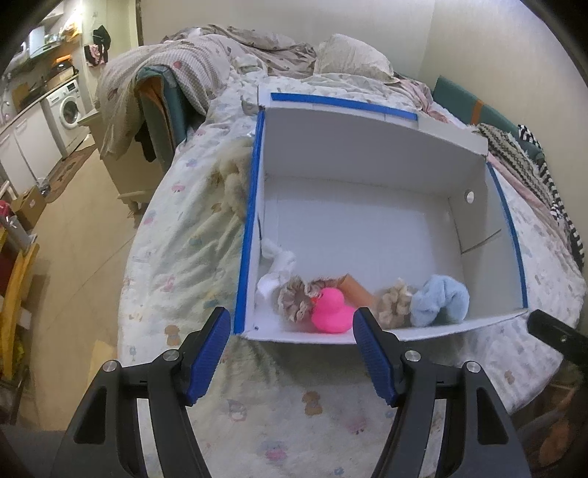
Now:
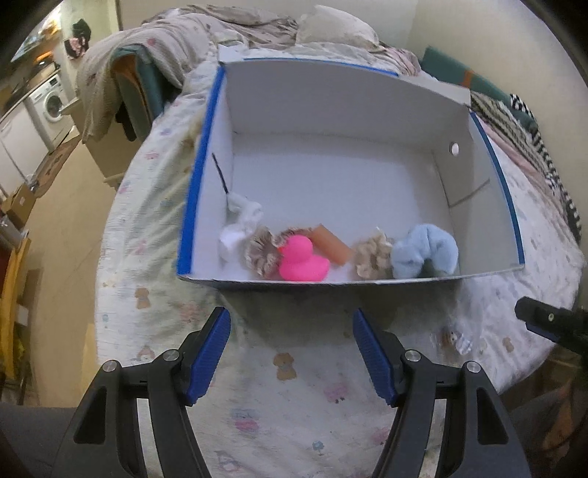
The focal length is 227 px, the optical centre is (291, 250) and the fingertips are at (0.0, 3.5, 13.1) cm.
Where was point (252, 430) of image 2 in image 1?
[281, 459]
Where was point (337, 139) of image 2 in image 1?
[362, 186]
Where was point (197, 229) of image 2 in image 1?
[248, 288]
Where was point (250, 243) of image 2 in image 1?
[283, 291]
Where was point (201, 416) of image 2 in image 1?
[233, 446]
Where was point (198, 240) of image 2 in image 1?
[249, 299]
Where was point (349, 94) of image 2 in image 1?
[378, 147]
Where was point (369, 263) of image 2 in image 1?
[390, 310]
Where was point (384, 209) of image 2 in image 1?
[404, 258]
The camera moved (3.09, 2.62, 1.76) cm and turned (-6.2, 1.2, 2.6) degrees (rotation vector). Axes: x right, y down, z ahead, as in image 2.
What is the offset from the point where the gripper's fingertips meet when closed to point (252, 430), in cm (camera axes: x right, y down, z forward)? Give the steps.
In image 1: (281, 459)
Lens distortion: too large to triangulate
Depth ~ 15.8 cm
Right of the camera ~ -3.6 cm
Down from the camera ~ 16.6 cm
From the fingertips = (right, down, depth) - fingertips = (-3.6, 16.6, 15.8) - (0.0, 3.5, 13.1) = (-3.6, 13.1, 2.7) cm
If I closed now, would that point be between the fingertips? no
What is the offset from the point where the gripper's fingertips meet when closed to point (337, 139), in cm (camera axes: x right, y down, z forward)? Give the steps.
In image 1: (362, 186)
Lens distortion: noticeable, but triangulation still works here
Without the rotation = (362, 186) rotated by (6.2, -1.2, -2.6) degrees = (356, 156)
Disparity in x = 356 - 337 = 19 px
Pixels from centre = 356 - 291 = 65 px
Depth = (focal length * move right - pixels from centre * move ahead) / disparity = (227 * 3.09 - 65 * 1.76) / 19 = (701.43 - 114.4) / 19 = 587.03 / 19 = 30.9 cm
Right of the camera ~ 7.0 cm
Down from the camera ~ -16.7 cm
From the fingertips = (right, down, depth) - fingertips = (7.0, -16.7, 30.9) - (0.0, 3.5, 13.1) = (7.0, -20.2, 17.8) cm
If I closed now, would that point be between the fingertips? no
